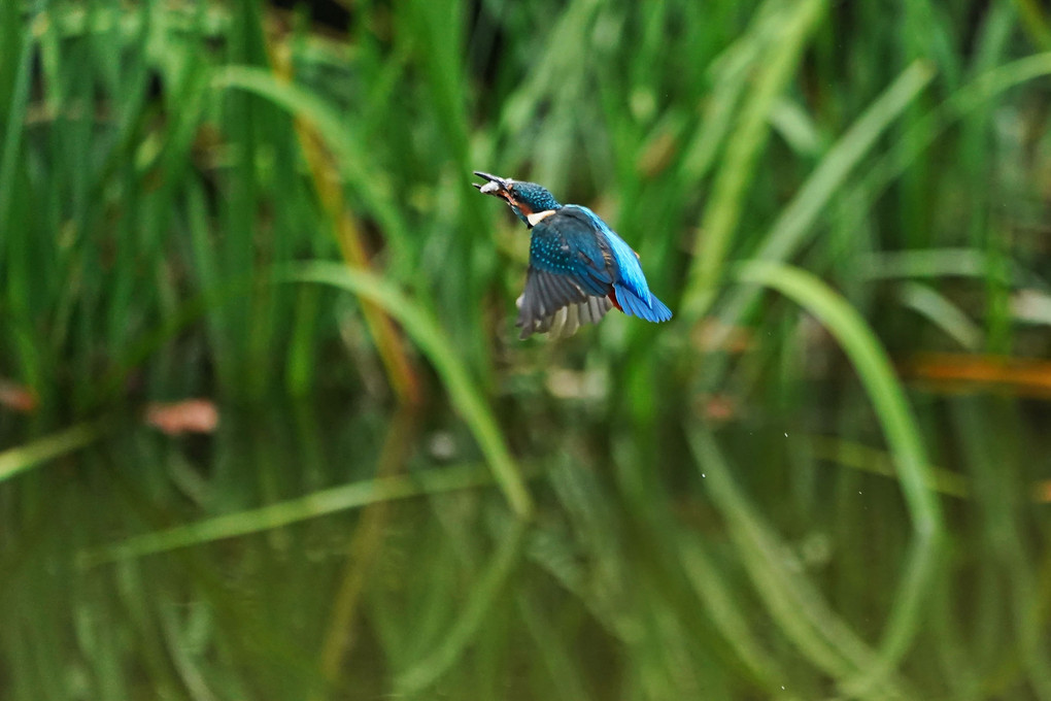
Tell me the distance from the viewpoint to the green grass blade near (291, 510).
Depth: 129 cm.

